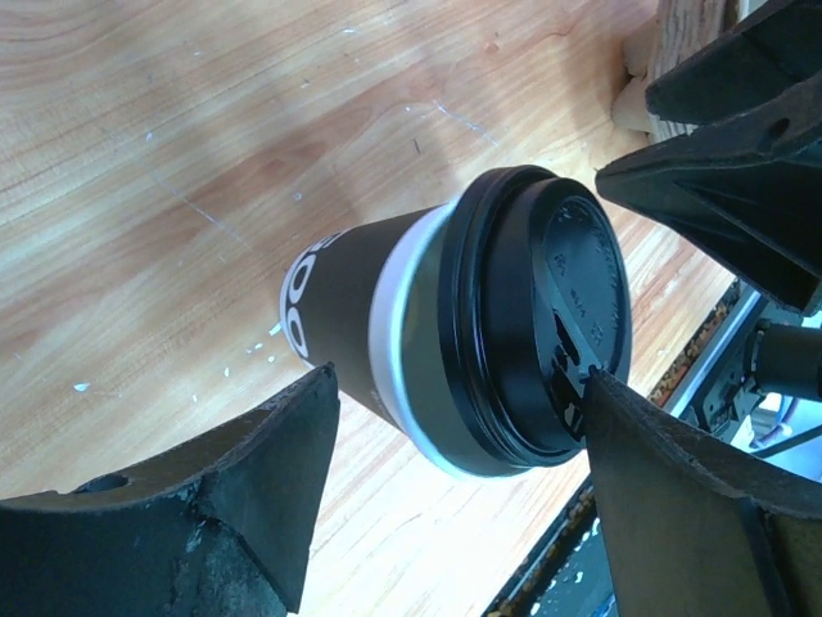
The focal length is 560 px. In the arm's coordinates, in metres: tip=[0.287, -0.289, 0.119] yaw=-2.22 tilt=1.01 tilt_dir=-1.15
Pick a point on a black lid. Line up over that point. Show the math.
Black lid: pixel (533, 302)
Going straight down, the gripper lands at: (460, 378)
Error right in the picture ≈ 0.003 m
Error up in the picture ≈ 0.021 m
Picture right, in the arm's axes = (cos(yaw), sin(yaw)) = (cos(-2.22), sin(-2.22)) = (-0.605, -0.797)
Picture up, in the arm's axes = (-sin(yaw), cos(yaw)) = (0.797, -0.605)
Move = error right · picture right + error up · picture up = 0.003 · (-0.605, -0.797) + 0.021 · (0.797, -0.605) = (0.015, -0.015) m
Target = tip + move = (0.287, -0.289) + (0.015, -0.015) = (0.302, -0.304) m
Distance to move = √(0.015² + (-0.015)²) = 0.021 m
Lined up already (within 0.02 m)? 0.021 ≥ 0.02, so no
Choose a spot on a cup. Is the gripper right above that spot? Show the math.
Cup: pixel (457, 301)
Going straight down, the gripper lands at: (460, 378)
Error right in the picture ≈ -0.009 m
Error up in the picture ≈ 0.021 m
Picture right, in the arm's axes = (cos(yaw), sin(yaw)) = (cos(-2.22), sin(-2.22)) = (-0.605, -0.797)
Picture up, in the arm's axes = (-sin(yaw), cos(yaw)) = (0.797, -0.605)
Move = error right · picture right + error up · picture up = -0.009 · (-0.605, -0.797) + 0.021 · (0.797, -0.605) = (0.022, -0.006) m
Target = tip + move = (0.287, -0.289) + (0.022, -0.006) = (0.309, -0.295) m
Distance to move = √(0.022² + (-0.006)²) = 0.023 m
Lined up (within 0.02 m)? 0.023 ≥ 0.02, so no
